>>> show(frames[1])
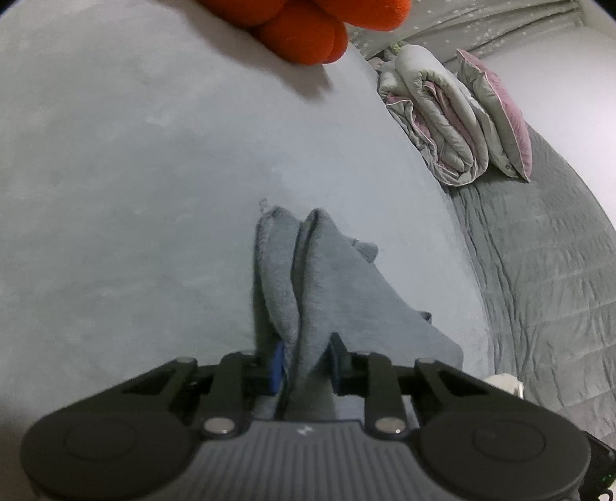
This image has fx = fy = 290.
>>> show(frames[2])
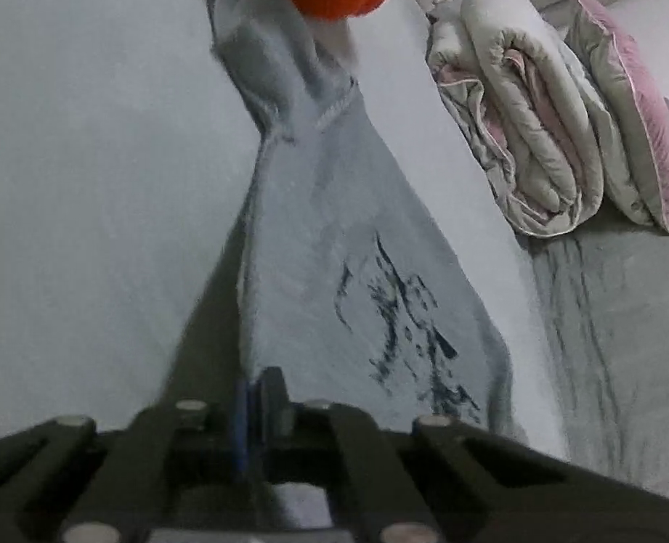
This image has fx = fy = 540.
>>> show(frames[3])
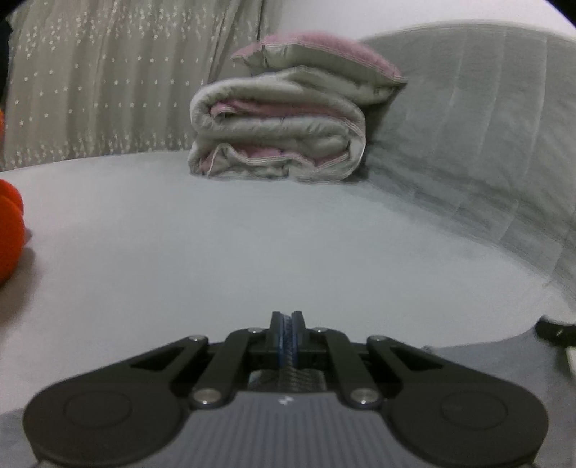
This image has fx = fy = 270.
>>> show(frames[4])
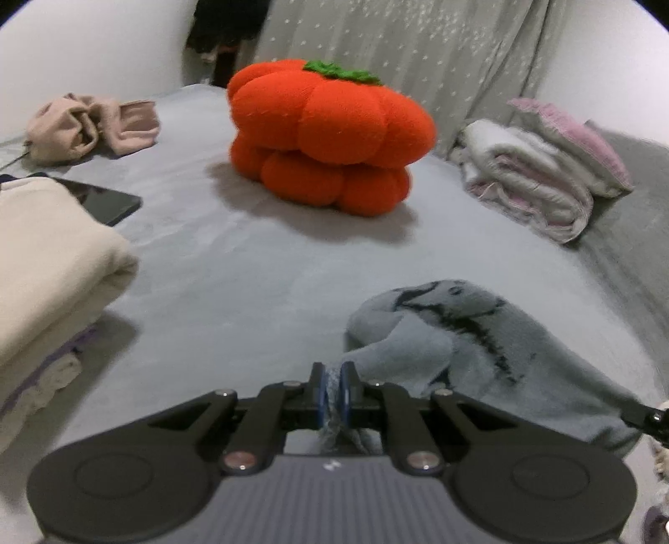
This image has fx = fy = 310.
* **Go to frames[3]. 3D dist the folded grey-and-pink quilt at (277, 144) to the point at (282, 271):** 18.9 inches
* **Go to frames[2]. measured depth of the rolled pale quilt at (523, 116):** 39.6 inches
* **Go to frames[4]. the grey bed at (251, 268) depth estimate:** 13.4 inches
